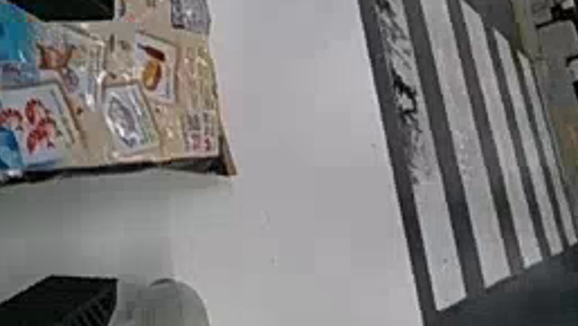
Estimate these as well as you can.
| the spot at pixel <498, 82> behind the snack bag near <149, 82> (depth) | 4.01 m |
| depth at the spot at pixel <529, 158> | 4.59 m |
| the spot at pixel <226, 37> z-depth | 0.42 m |
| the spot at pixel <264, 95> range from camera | 0.44 m |
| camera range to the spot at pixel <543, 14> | 6.22 m |
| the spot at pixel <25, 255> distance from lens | 0.25 m |
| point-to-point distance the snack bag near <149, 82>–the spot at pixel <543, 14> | 7.08 m |
